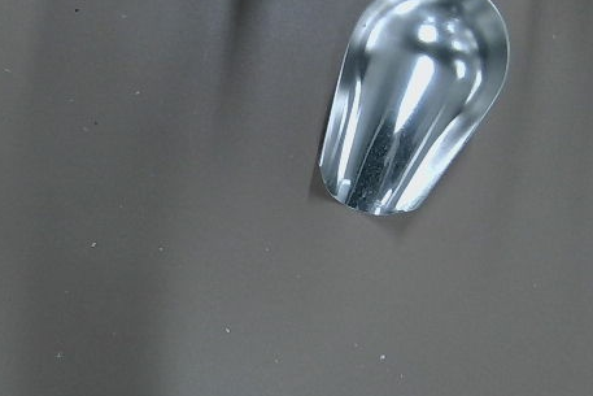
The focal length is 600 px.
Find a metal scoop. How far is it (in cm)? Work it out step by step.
Pixel: (427, 55)
Edges: (358, 21), (499, 91)
Span in the image = sqrt((499 - 358)^2 + (91 - 21)^2) = 157 px
Actual span: about 9.7 cm
Depth = focal length * actual span / span in the image = 600 * 9.7 / 157 = 37.1 cm
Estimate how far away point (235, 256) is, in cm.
39.4
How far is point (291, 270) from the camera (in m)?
0.395
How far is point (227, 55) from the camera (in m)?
0.401
